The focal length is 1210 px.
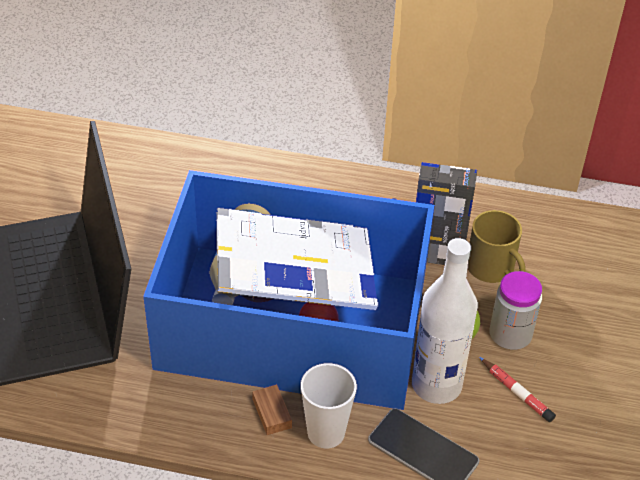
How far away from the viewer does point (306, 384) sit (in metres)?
1.684

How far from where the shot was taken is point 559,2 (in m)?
2.980

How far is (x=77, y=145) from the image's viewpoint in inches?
84.45

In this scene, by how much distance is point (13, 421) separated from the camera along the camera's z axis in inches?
68.72

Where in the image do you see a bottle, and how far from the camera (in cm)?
(445,330), 166.1 cm

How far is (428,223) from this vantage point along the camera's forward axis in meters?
1.801

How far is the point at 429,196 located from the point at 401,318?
19.6cm

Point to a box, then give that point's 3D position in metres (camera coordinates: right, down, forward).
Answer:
(447, 204), at (0.197, -0.055, 1.871)

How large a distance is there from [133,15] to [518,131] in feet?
4.512

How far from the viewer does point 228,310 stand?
1.679 m

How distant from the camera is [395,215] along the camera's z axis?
1.846m

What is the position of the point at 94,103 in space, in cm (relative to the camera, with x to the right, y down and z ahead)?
(-67.6, -40.9, 362.7)

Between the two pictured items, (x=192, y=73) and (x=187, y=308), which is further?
(x=192, y=73)

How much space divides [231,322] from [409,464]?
0.320 meters

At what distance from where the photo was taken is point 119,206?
204.5 centimetres

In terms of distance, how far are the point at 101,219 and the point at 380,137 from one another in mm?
1815

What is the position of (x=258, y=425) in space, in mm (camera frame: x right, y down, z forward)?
(-89, 268, 1752)

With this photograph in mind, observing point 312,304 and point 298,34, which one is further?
point 298,34
